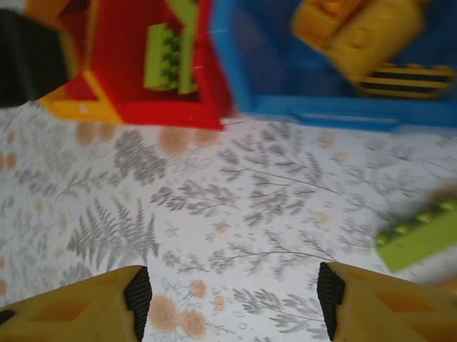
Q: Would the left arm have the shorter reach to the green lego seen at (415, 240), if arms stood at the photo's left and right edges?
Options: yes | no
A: no
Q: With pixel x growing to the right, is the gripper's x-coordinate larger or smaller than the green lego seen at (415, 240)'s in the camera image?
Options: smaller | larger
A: smaller
